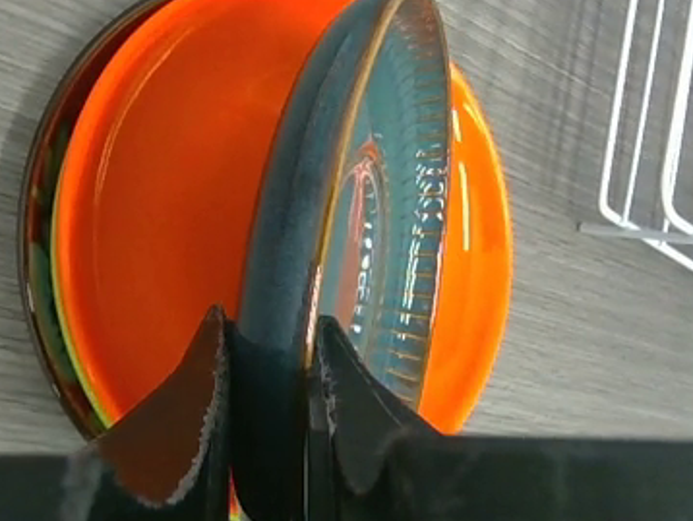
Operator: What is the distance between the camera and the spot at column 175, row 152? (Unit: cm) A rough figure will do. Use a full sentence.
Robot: The spot at column 175, row 152 lies at roughly 19 centimeters from the camera.
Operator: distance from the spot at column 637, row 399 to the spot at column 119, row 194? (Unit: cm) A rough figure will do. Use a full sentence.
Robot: The segment joining the spot at column 637, row 399 and the spot at column 119, row 194 has a length of 26 centimeters.
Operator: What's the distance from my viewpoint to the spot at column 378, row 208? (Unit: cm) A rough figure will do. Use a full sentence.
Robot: Seen from the camera, the spot at column 378, row 208 lies at a depth of 20 centimeters.
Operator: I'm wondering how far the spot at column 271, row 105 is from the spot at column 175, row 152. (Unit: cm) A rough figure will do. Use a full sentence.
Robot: The real-world distance between the spot at column 175, row 152 and the spot at column 271, row 105 is approximately 4 centimeters.
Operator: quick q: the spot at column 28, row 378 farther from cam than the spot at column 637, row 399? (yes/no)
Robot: No.
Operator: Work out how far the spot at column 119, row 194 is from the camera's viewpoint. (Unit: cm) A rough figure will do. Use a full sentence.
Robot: Measured from the camera, the spot at column 119, row 194 is 18 centimeters away.
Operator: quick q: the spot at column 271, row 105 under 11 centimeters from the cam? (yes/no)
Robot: No.
